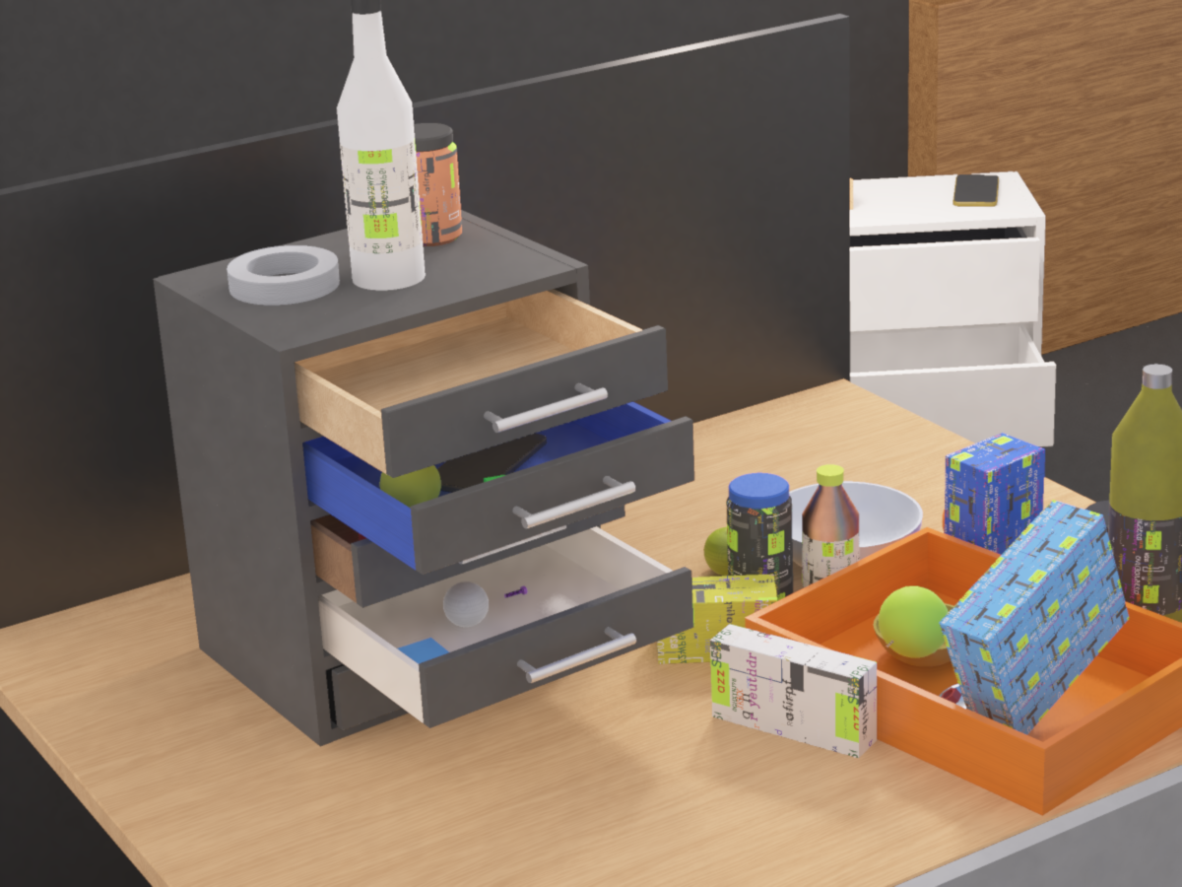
### depth from camera for the jar @ (760, 529)
Maybe 2.7 meters.

### Quick one: depth of the point at (482, 324)?
Roughly 2.7 meters.

### So how far away from us is the ball @ (466, 604) in this picture?
The ball @ (466, 604) sits about 2.6 meters away.

### Tell me which of the point at (720, 0) and the point at (567, 451) is more distant from the lens.
The point at (720, 0) is farther.

